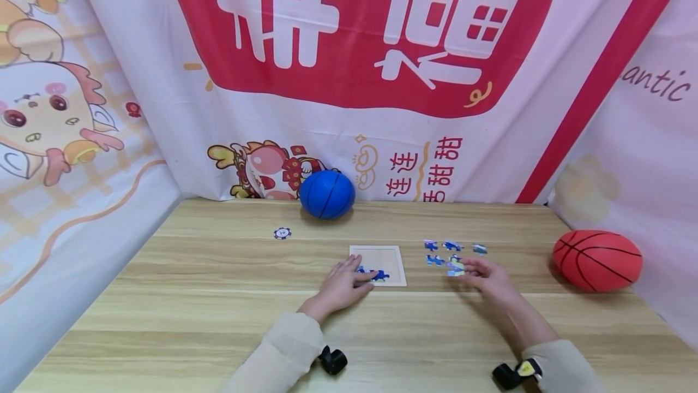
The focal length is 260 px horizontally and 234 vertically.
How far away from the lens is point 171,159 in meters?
0.619

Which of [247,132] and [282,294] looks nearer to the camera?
[282,294]

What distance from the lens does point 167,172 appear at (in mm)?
655

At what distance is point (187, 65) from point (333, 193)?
0.407 m

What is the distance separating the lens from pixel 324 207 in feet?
1.943

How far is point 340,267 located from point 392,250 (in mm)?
126

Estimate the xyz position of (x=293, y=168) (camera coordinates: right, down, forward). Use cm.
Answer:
(-15.8, -7.8, 68.2)

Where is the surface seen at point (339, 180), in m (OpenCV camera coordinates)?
(-0.033, -0.039, 0.601)

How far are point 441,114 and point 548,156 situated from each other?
0.311m

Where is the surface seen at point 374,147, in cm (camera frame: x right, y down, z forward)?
(4.9, -13.3, 64.4)

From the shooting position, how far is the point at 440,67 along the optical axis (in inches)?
20.74

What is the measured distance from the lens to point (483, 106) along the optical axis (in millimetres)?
579

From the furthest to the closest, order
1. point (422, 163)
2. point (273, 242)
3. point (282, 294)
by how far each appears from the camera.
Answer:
1. point (422, 163)
2. point (273, 242)
3. point (282, 294)

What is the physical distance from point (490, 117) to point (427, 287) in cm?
43.4

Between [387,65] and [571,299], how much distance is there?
61.4cm

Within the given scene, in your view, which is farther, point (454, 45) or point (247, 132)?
point (247, 132)

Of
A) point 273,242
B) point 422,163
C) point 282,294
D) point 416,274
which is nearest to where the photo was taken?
point 282,294

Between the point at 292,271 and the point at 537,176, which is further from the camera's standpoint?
the point at 537,176

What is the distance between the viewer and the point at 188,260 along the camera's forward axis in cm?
54.4

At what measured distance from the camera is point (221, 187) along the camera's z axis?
69.7 cm

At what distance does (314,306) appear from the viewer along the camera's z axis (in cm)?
41.7

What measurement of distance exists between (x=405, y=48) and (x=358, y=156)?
270mm

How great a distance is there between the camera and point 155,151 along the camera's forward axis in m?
0.626
